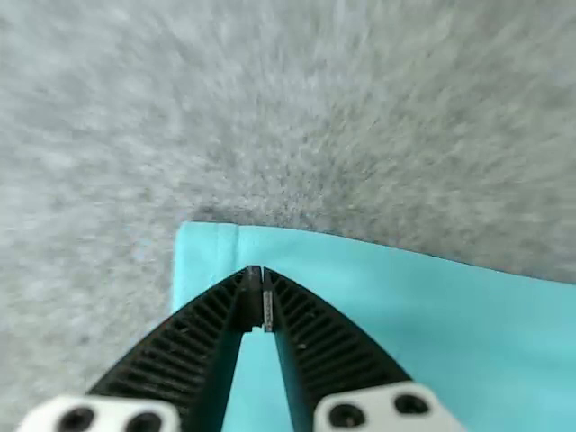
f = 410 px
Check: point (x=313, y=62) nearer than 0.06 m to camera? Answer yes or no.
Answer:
No.
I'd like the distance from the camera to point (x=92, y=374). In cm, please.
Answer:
15.6 cm.
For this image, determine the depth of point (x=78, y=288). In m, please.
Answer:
0.149 m.
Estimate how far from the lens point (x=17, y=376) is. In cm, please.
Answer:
15.5 cm.
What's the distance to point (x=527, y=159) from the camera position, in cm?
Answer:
13.9 cm.
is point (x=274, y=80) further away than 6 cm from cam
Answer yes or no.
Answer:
Yes.
